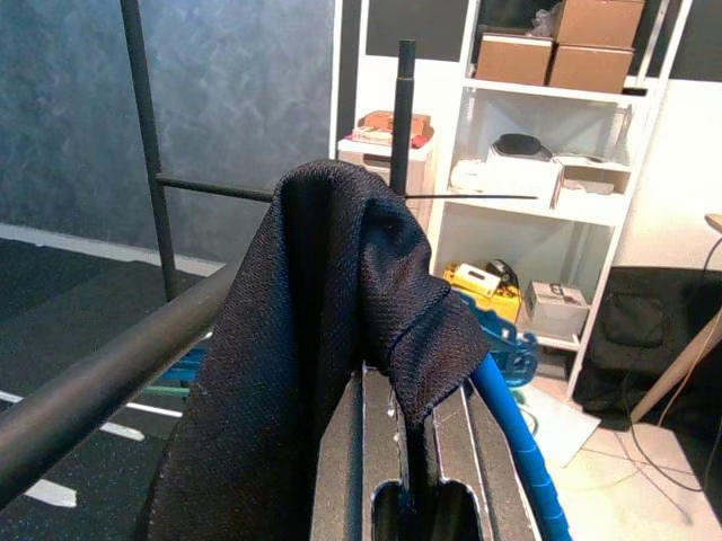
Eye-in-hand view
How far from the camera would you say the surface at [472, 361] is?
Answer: 81 millimetres from the camera.
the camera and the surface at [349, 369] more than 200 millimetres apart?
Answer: No
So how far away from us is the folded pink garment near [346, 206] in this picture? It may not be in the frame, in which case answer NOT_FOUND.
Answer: NOT_FOUND
